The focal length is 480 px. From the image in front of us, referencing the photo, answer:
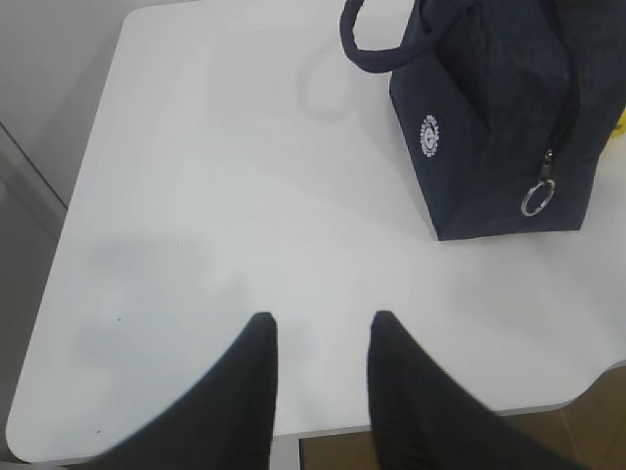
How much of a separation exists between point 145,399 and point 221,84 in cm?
36.8

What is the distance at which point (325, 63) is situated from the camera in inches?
23.16

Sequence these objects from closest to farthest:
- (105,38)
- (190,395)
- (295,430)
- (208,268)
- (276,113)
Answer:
(190,395) < (295,430) < (208,268) < (276,113) < (105,38)

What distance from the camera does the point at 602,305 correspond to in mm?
372

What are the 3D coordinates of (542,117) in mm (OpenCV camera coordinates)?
(144, -64, 305)

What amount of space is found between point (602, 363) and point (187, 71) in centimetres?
52.6

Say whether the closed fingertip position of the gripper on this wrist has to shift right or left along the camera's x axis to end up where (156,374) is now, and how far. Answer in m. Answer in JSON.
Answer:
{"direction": "left", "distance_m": 0.121}

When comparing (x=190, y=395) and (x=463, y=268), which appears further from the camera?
(x=463, y=268)

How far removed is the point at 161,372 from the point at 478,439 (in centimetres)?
33.9

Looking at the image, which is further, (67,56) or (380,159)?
(67,56)

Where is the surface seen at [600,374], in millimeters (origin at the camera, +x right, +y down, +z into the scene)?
(201, 109, 339)

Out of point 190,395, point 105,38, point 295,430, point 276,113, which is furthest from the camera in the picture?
point 105,38

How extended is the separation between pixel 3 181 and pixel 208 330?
45.5 centimetres

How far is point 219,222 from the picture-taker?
17.72 inches

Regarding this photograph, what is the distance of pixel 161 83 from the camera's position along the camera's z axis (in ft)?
1.93

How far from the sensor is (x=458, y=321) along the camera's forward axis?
1.220 feet

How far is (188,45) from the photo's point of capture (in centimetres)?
63.4

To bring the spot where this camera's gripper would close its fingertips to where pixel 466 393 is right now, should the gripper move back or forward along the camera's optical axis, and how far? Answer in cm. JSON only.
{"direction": "back", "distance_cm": 3.9}

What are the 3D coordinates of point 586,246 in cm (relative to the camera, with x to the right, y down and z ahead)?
(22.8, 2.3, 40.4)

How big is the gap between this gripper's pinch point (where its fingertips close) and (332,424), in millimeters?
238

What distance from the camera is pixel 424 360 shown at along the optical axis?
0.304 ft

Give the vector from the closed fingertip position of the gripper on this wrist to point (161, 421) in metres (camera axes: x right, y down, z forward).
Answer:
(-0.026, -0.005, -0.047)

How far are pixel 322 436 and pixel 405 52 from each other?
268 mm

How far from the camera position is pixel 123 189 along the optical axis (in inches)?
19.17

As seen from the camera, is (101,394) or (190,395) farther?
(101,394)

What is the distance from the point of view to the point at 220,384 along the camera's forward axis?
84mm

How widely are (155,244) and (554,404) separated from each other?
1.127ft
